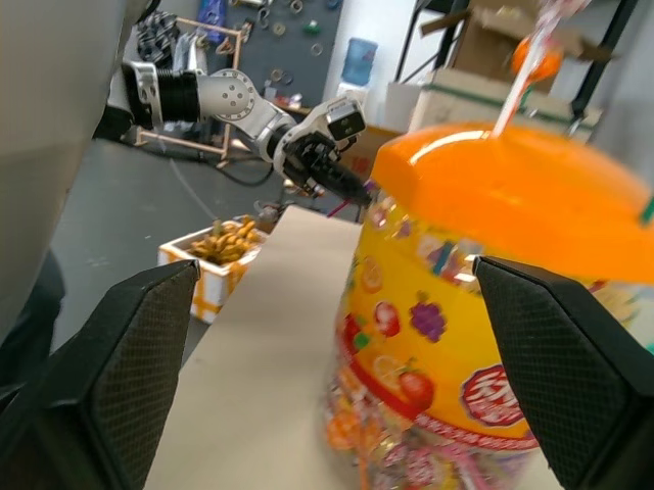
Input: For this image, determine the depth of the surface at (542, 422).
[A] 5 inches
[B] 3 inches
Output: B
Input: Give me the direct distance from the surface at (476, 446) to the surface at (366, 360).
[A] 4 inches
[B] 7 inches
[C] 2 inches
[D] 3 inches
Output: D
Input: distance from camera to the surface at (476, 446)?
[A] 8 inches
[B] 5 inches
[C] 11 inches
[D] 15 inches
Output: A
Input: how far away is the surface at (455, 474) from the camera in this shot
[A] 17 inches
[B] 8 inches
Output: B
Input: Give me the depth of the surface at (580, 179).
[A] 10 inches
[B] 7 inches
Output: B
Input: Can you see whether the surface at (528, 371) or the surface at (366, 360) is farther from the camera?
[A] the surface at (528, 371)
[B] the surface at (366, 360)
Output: B
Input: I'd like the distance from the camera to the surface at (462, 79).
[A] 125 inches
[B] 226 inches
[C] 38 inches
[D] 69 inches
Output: C
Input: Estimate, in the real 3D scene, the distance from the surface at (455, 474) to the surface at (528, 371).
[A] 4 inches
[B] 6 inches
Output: B
